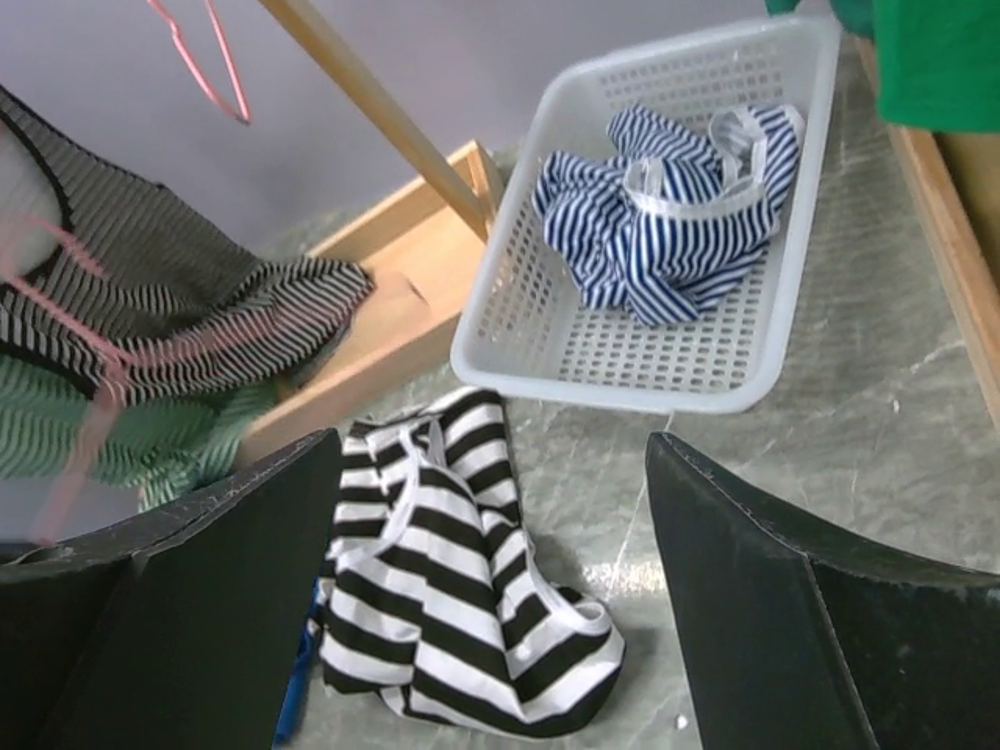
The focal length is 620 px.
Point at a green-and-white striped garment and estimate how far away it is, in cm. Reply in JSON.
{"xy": [167, 446], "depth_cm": 73.9}
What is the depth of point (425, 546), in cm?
53.2
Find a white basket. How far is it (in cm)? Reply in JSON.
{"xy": [528, 342], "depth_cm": 57.1}
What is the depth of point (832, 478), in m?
0.43
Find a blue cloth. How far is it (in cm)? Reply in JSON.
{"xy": [658, 227], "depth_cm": 47.5}
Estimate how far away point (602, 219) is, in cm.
53.0
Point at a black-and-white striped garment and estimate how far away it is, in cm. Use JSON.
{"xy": [442, 621], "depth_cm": 47.2}
